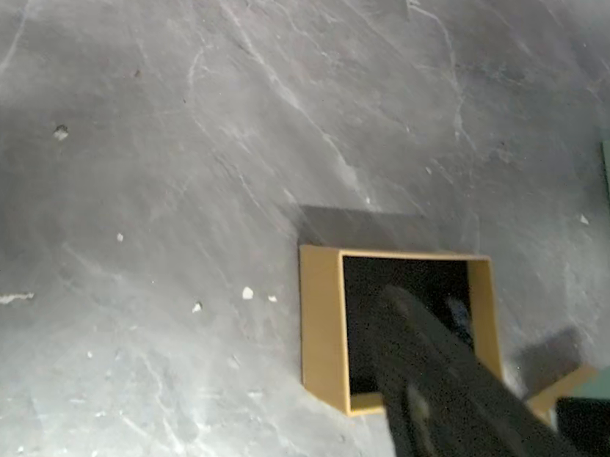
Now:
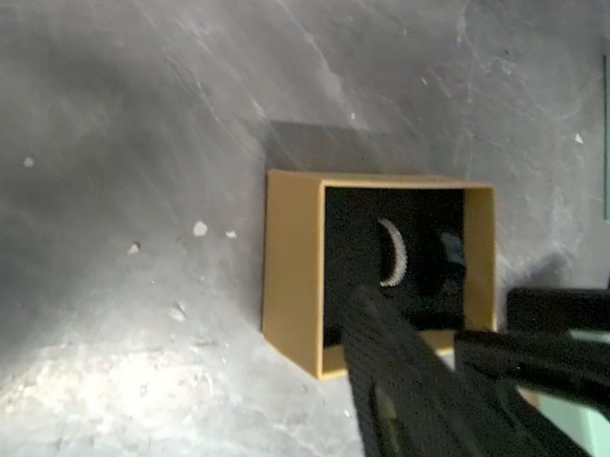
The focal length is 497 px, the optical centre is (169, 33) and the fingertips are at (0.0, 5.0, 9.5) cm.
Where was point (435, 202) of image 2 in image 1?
[440, 272]
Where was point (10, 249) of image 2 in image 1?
[108, 303]
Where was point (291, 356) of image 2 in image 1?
[327, 400]
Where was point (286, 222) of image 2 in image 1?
[315, 288]
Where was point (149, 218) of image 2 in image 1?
[207, 283]
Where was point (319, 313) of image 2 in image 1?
[345, 366]
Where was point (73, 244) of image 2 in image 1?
[152, 302]
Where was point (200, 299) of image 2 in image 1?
[250, 352]
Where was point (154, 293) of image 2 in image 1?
[214, 345]
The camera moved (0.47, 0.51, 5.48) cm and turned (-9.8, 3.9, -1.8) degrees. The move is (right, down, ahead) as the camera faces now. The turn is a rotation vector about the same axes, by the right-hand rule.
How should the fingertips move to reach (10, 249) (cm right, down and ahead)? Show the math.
In image 1: (108, 303)
Lens distortion: small
Without the rotation = (108, 303) rotated by (9.8, -3.9, 1.8) degrees = (72, 201)
Disparity in x = 72 − 10 = 62 px
Pixels from centre = 72 − 169 = -97 px
Depth = (focal length × move right − pixels from centre × move ahead) / disparity = (497 × 0.47 − (-97) × 5.48) / 62 = (233.59 − (-531.56)) / 62 = 765.15 / 62 = 12.3 cm
Right of the camera ≈ -3.9 cm
Down from the camera ≈ 5.0 cm
From the fingertips = (right, down, depth) − fingertips = (-3.9, 5.0, 12.3) − (0.0, 5.0, 9.5) = (-3.9, 0.0, 2.8) cm
Between the fingers? no
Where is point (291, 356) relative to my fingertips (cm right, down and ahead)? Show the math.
In image 1: (327, 400)
Lens distortion: small
Without the rotation = (327, 400) rotated by (9.8, -3.9, 1.8) degrees = (268, 281)
Disparity in y = 281 − 356 = -75 px
Pixels from centre = 281 − 33 = 248 px
Depth = (focal length × move down − pixels from centre × move ahead) / disparity = (497 × 0.51 − 248 × 5.48) / (-75) = (253.47 − 1359.04) / (-75) = -1105.57 / (-75) = 14.7 cm
Right of the camera ≈ 3.7 cm
Down from the camera ≈ 8.9 cm
From the fingertips = (right, down, depth) − fingertips = (3.7, 8.9, 14.7) − (0.0, 5.0, 9.5) = (3.7, 3.9, 5.2) cm
Between the fingers? no
